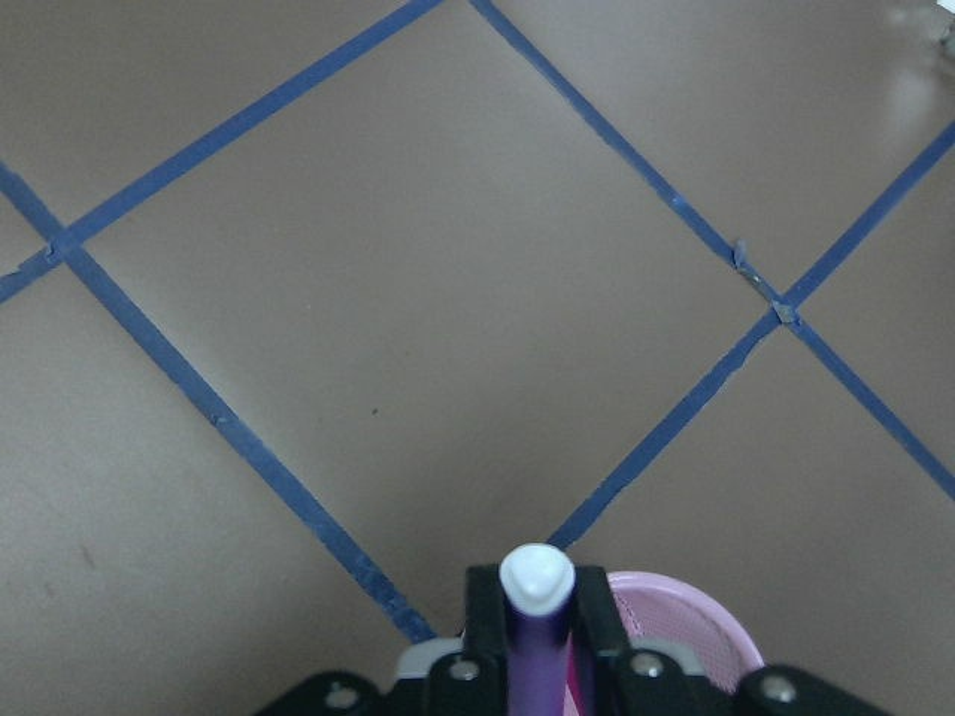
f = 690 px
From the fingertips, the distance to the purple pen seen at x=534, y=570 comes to 0.8 inches.
